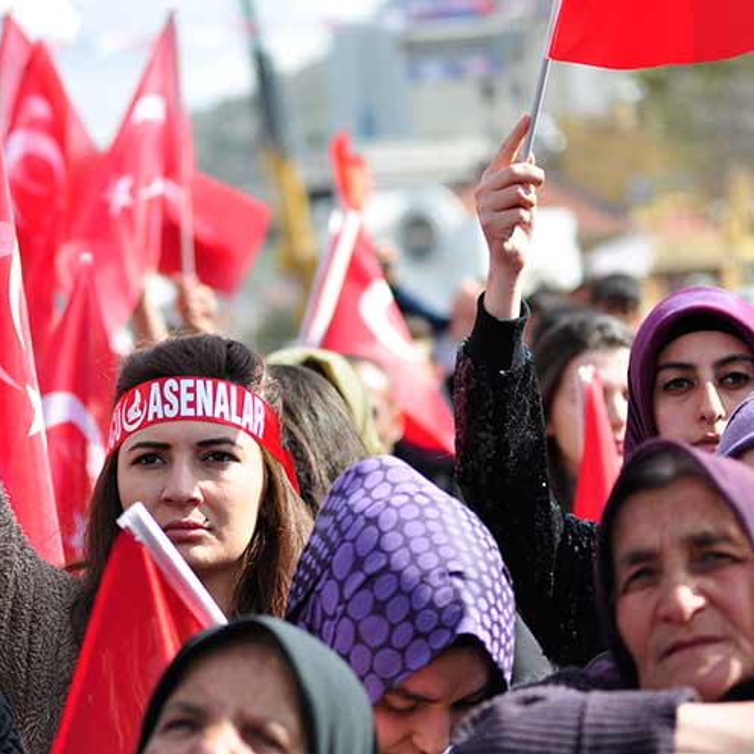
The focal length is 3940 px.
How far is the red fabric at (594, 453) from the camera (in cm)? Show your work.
Opposite edges: (594, 367), (588, 520)
Actual size ≈ 37.1 cm
Apparent size = sqrt((594 - 588)^2 + (520 - 367)^2) = 153 px
Distance from the camera = focal length * actual size / apparent size = 3940 * 37.1 / 153 = 955.4 cm
